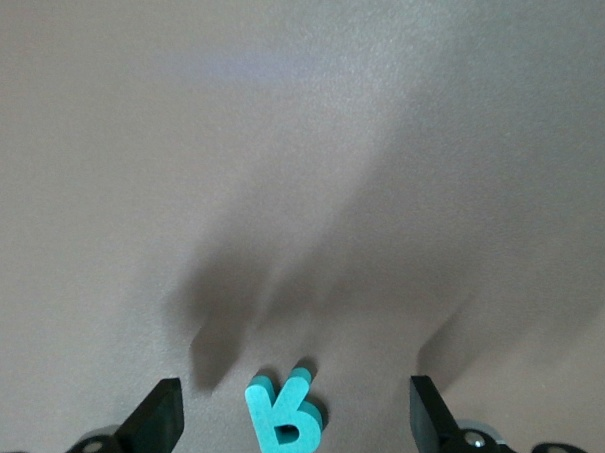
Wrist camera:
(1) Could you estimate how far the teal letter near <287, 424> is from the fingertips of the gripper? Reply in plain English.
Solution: 1.7 cm in a straight line.
